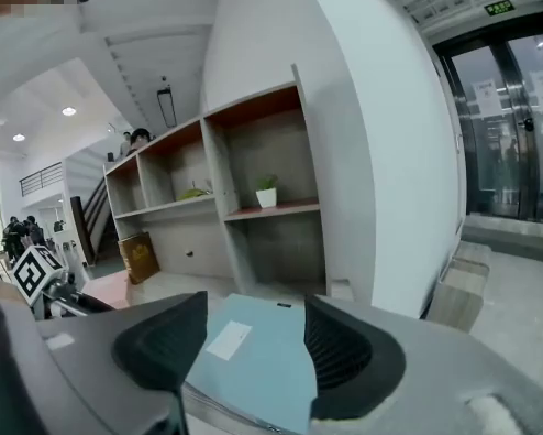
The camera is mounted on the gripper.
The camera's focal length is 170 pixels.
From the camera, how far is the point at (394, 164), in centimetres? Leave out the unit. 39.9
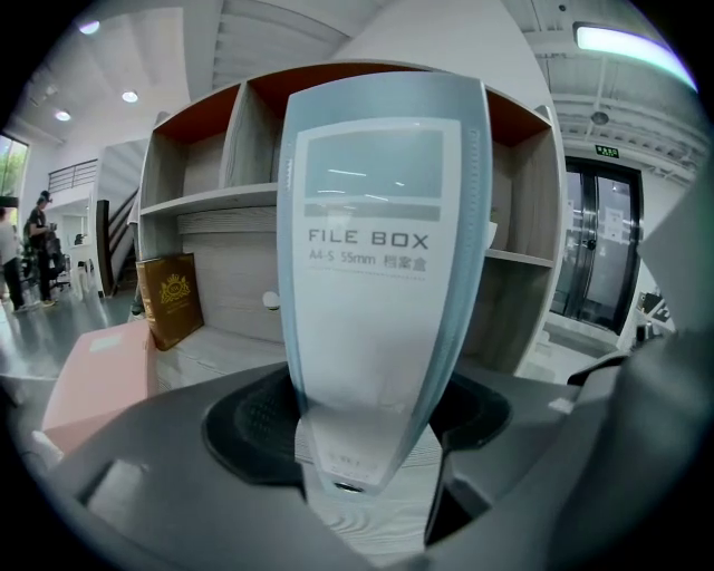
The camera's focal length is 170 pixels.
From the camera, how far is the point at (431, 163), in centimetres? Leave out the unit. 3.6
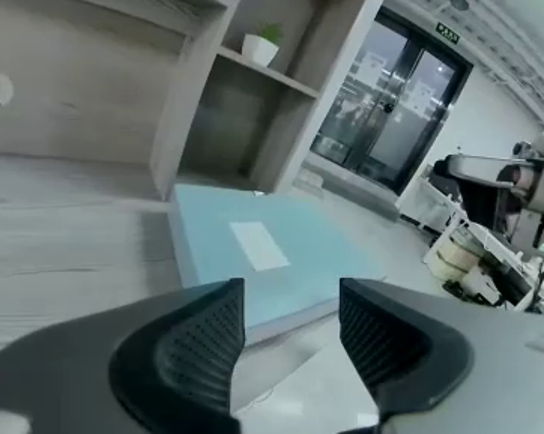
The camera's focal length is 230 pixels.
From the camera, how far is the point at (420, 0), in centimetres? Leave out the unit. 156.4
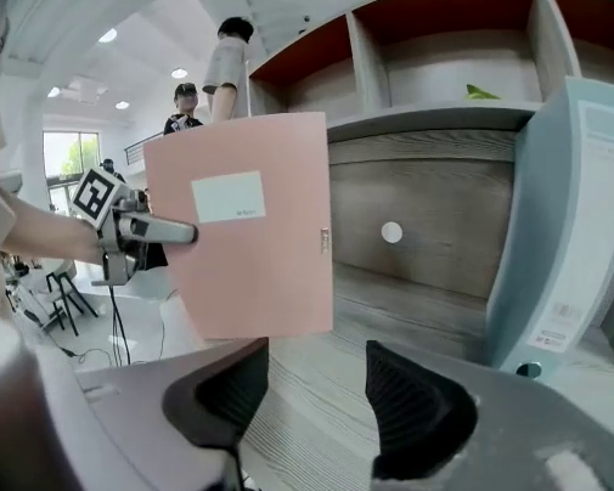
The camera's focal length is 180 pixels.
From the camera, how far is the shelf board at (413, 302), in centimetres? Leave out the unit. 31.0
